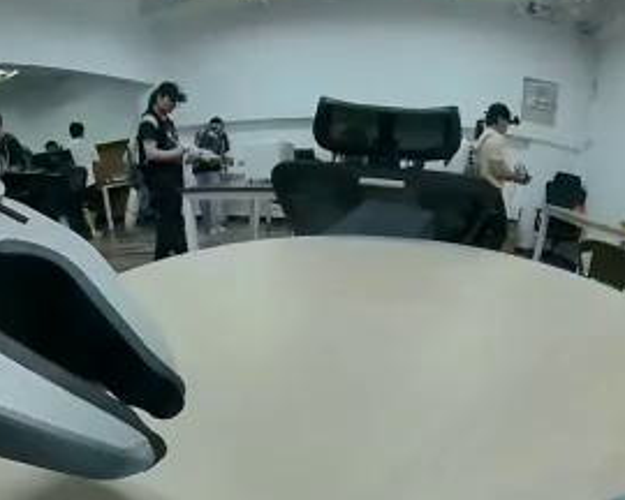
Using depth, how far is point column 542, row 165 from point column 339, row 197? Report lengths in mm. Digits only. 4249
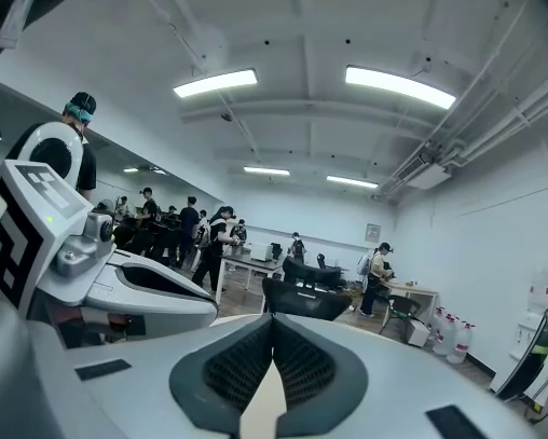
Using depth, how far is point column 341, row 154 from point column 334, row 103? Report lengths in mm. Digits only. 1411
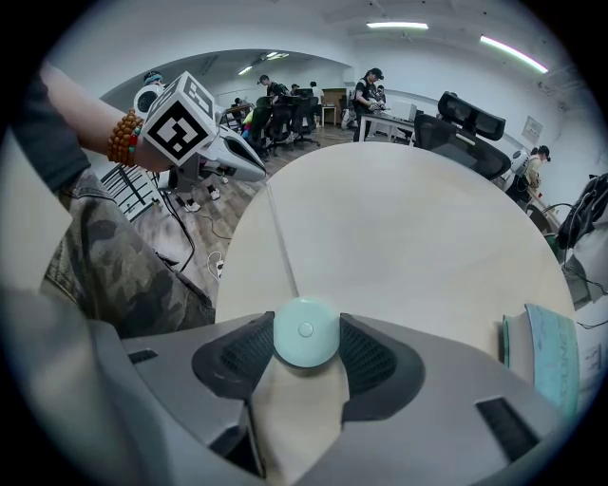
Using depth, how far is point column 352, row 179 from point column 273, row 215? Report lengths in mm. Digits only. 169
